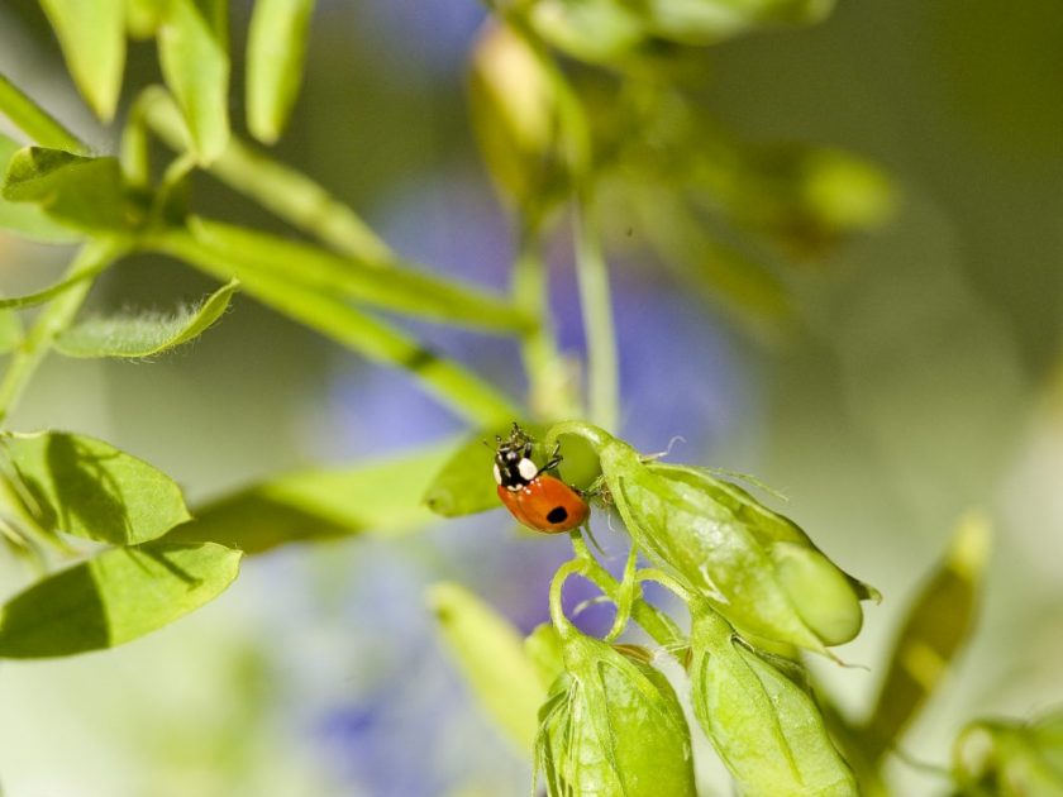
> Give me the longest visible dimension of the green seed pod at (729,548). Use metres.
0.014 m
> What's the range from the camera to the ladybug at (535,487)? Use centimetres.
8.4 cm
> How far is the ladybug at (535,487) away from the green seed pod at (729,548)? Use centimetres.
1.1 cm
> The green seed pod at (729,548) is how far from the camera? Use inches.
3.0 in
